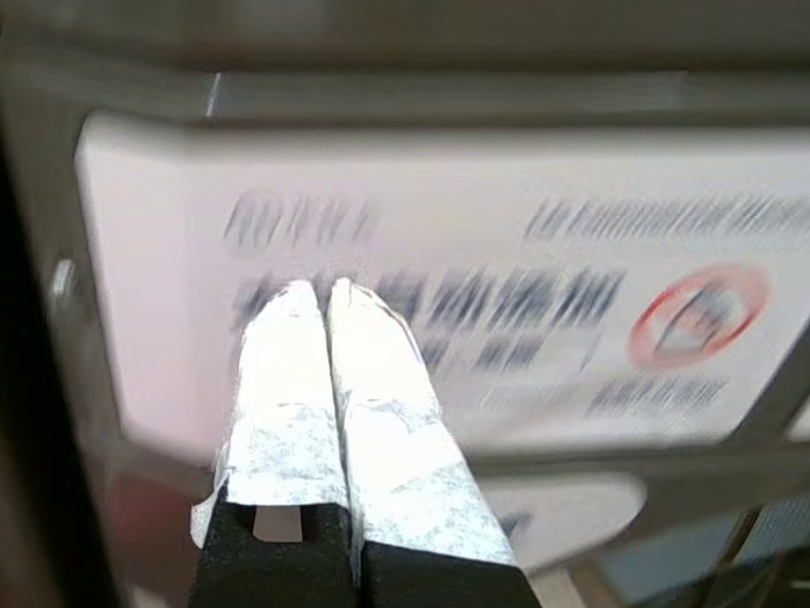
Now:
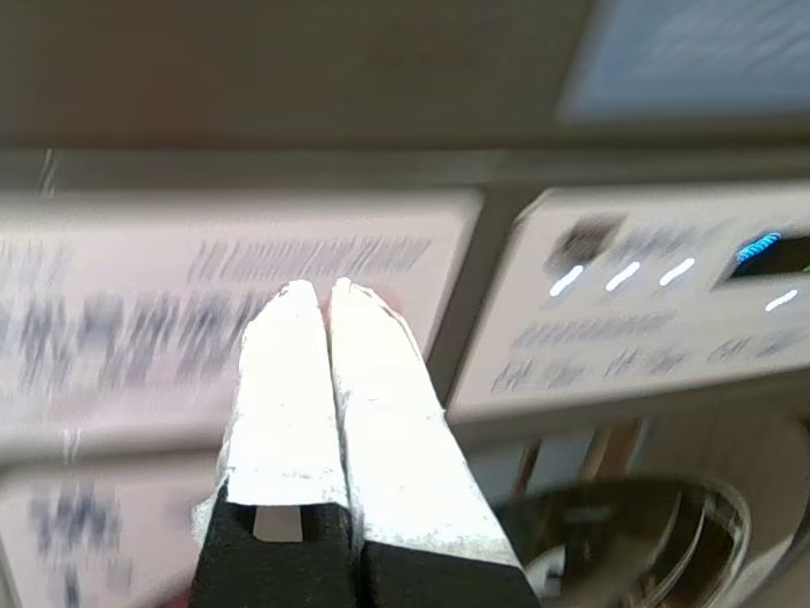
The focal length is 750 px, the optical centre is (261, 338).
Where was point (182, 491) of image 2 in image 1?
hidden
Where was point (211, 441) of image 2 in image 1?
[488, 458]
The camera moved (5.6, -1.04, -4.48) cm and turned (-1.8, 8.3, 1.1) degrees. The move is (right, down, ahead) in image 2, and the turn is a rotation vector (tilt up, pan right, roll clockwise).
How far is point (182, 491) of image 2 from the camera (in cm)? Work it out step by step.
Match in image 1: hidden, so can't triangulate
Depth ~ 30.4 cm
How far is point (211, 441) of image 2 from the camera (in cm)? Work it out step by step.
Match in image 1: (488, 458)
Lens distortion: small
With the camera's turn undone = (488, 458) rotated by (1.8, -8.3, -1.1) degrees = (375, 427)
Shift in x = 375 - 211 = 164 px
Pixels from centre = 375 - 261 = 114 px
Depth = (focal length * move right - pixels from centre * move ahead) / shift = (750 * 5.6 - 114 * (-4.48)) / 164 = (4200 - (-510.72)) / 164 = 4710.72 / 164 = 28.7 cm
